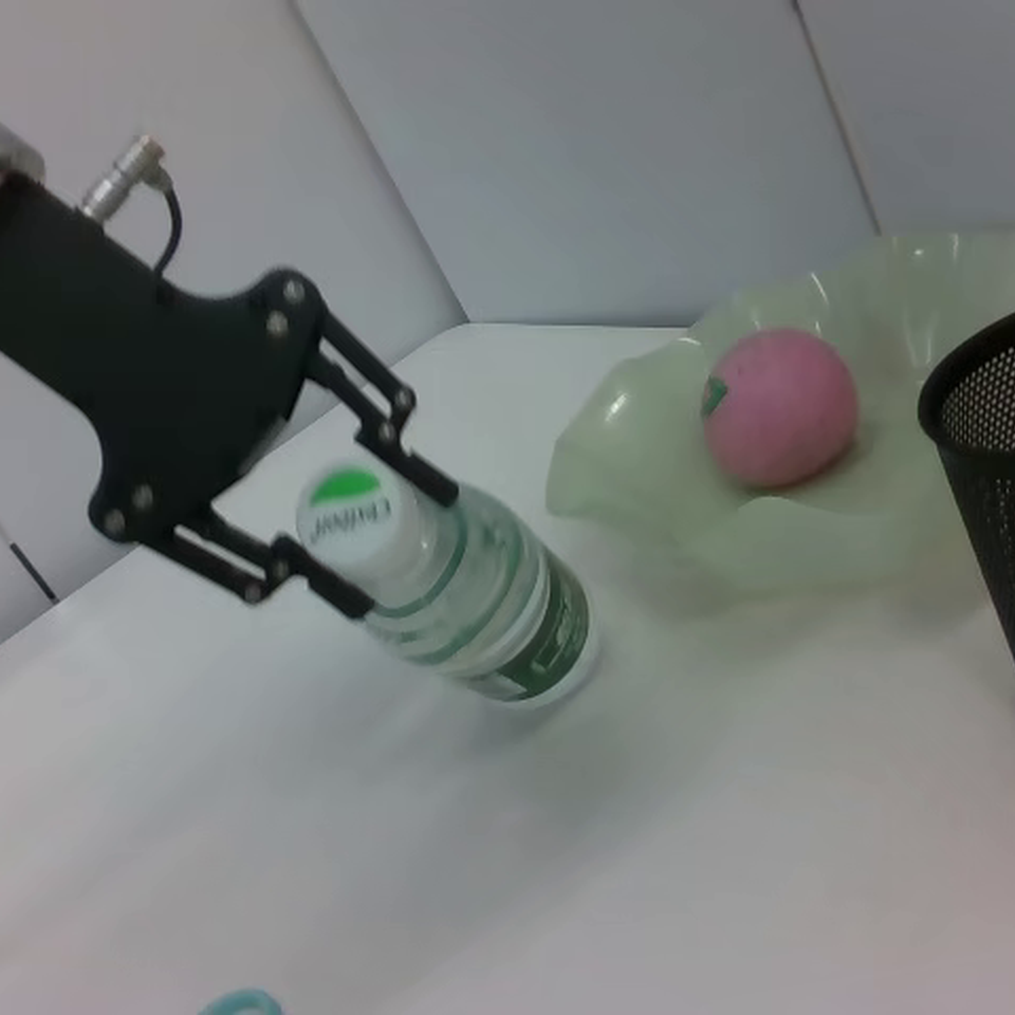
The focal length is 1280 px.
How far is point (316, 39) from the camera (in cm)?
88.0
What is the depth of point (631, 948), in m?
0.369
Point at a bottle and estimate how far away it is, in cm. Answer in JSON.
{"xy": [500, 614], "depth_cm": 44.0}
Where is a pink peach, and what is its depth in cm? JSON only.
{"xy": [779, 409], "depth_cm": 51.2}
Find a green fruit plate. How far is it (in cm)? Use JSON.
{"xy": [933, 297], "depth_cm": 54.1}
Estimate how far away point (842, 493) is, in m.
0.512
